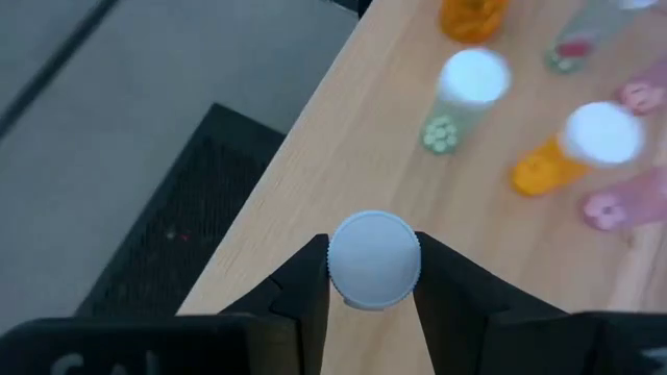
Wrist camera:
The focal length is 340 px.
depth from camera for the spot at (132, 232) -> ~60.8 cm
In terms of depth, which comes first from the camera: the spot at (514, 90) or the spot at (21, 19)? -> the spot at (514, 90)
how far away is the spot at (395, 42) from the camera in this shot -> ~21.5 cm
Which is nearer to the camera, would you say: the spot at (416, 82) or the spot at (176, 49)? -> the spot at (416, 82)
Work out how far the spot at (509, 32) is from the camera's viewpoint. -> ~21.1 cm
